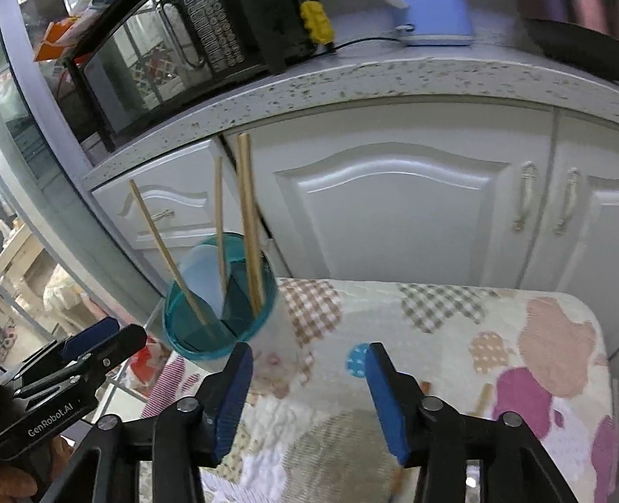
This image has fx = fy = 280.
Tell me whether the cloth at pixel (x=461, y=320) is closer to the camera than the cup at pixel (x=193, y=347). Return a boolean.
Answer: False
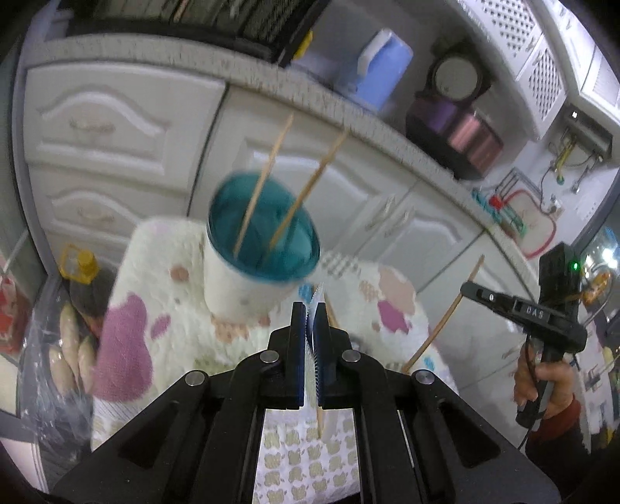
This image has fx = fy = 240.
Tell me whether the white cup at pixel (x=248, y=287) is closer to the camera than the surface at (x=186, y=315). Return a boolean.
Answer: True
